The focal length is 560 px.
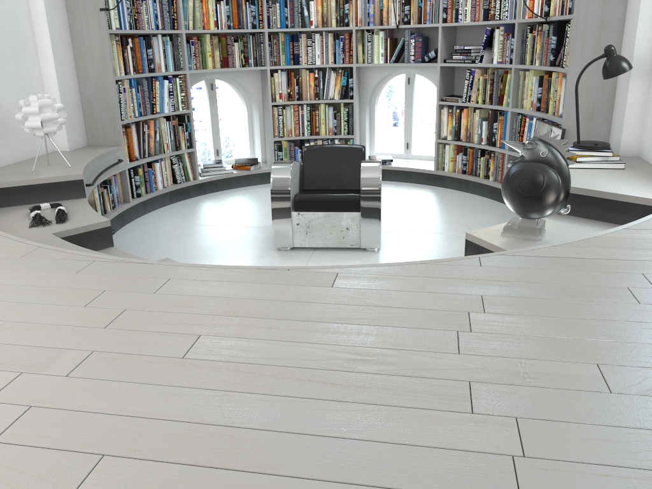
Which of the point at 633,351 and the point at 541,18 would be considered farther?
the point at 541,18

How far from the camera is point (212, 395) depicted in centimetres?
140

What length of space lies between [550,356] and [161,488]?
3.41 feet

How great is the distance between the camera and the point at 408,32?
5.82 m

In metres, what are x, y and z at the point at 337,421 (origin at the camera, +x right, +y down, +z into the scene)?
(0.03, 0.44, 1.30)

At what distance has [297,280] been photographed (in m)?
2.07

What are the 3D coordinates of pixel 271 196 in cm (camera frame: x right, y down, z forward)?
(-40, -23, 420)

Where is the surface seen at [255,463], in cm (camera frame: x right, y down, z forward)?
(-15, 49, 117)

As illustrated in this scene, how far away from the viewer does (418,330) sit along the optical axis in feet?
5.55

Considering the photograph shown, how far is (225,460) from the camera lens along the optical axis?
1184 millimetres

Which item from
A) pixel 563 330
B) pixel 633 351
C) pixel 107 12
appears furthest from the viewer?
pixel 107 12

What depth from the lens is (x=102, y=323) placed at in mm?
1783

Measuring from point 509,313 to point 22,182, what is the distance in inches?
132

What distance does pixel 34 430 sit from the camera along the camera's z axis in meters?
1.29

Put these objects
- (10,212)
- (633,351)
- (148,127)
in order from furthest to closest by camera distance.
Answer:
(148,127) → (10,212) → (633,351)

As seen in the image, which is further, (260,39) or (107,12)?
(260,39)

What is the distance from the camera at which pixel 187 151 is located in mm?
5758

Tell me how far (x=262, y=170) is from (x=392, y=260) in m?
2.69

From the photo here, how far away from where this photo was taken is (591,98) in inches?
164

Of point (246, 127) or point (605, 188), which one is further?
point (246, 127)

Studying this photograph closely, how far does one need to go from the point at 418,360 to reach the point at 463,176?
4538mm

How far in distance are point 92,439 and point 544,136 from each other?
7.92ft

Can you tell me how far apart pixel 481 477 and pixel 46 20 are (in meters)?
4.70
